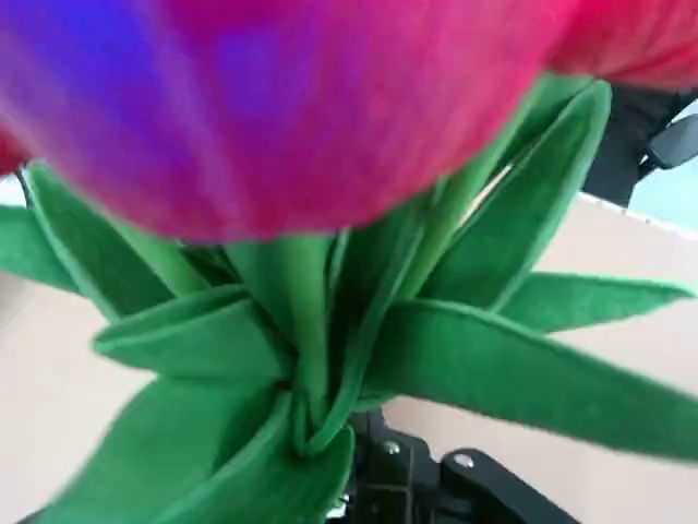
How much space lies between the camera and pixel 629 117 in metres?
0.843

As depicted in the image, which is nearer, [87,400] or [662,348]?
[87,400]

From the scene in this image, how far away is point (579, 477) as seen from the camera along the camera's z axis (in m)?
0.463

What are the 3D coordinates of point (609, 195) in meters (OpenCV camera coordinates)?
(0.462, -0.127, 0.753)

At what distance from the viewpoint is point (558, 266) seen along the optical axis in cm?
56.4

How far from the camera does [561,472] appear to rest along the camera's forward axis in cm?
46.3

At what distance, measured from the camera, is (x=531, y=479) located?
1.492ft

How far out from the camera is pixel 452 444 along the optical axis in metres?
0.456

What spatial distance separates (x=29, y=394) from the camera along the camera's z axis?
1.384 feet

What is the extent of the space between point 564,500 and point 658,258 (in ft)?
1.187

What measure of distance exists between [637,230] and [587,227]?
3.15 inches

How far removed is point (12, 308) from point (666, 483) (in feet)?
2.461

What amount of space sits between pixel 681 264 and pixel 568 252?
0.560 feet

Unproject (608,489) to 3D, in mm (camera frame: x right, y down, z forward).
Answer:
(283, 247, 462)

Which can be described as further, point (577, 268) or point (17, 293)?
point (577, 268)

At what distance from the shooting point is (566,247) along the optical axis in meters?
0.578

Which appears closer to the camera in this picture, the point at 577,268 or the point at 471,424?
the point at 471,424

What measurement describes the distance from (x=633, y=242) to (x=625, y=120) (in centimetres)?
38.7

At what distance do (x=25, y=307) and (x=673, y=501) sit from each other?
2.443 ft

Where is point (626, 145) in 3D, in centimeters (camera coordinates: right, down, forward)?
(53.2, -23.4, 81.1)

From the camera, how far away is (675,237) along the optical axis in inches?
24.00
